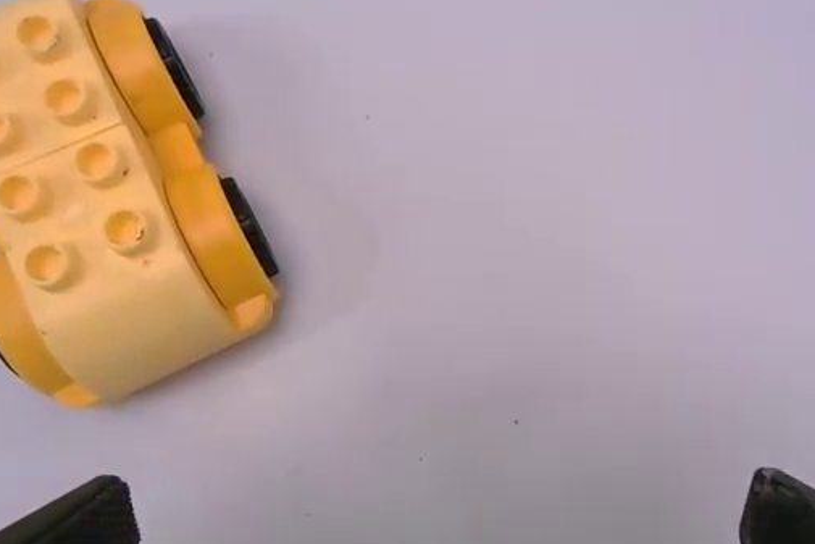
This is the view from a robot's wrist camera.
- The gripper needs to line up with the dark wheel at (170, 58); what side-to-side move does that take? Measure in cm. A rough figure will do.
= 6 left
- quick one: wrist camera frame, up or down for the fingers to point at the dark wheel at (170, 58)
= up
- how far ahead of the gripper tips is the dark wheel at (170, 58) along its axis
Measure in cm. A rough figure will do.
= 9
